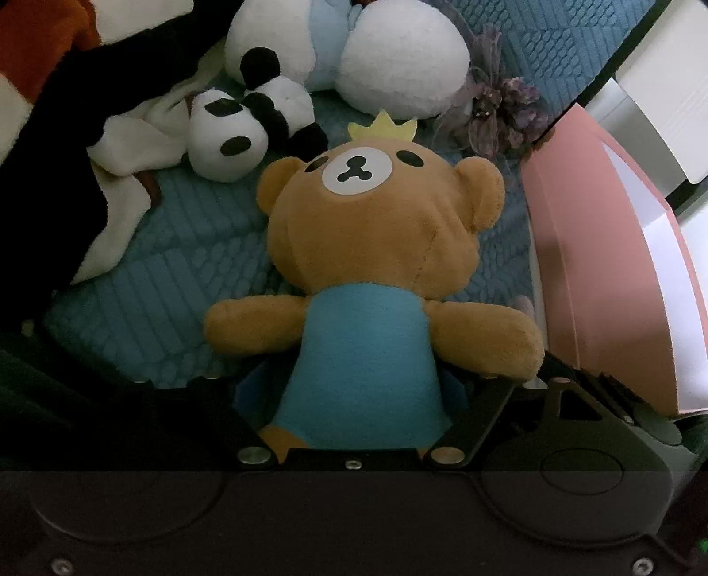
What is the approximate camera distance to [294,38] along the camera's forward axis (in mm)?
204

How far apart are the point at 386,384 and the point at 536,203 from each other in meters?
0.322

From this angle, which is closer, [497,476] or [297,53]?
[497,476]

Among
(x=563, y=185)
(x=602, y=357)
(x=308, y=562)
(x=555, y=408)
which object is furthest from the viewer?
(x=563, y=185)

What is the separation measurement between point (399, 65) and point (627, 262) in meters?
0.251

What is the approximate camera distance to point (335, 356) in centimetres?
11.0

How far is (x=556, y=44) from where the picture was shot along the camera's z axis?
0.243m

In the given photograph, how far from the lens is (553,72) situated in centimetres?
27.0

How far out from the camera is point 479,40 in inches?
9.97

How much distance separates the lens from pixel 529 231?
32.4 cm

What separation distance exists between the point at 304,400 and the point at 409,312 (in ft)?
0.163

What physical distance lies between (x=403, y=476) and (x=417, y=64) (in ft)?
0.957

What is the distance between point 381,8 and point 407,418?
302 mm

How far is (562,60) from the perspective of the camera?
0.254m

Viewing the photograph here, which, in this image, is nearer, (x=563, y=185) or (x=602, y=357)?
(x=602, y=357)

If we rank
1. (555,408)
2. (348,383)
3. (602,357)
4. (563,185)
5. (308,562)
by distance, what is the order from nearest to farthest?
(308,562) → (555,408) → (348,383) → (602,357) → (563,185)

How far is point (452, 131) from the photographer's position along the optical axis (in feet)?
1.016

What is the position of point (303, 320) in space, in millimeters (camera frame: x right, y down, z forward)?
(-20, 12, 126)

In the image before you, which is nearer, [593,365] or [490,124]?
[593,365]

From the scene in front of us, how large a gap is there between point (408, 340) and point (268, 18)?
258mm

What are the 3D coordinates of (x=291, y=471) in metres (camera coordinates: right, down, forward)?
(-0.013, 0.036, 0.058)

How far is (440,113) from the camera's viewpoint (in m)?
0.290

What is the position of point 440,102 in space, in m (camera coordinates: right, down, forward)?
(0.080, -0.177, 0.272)
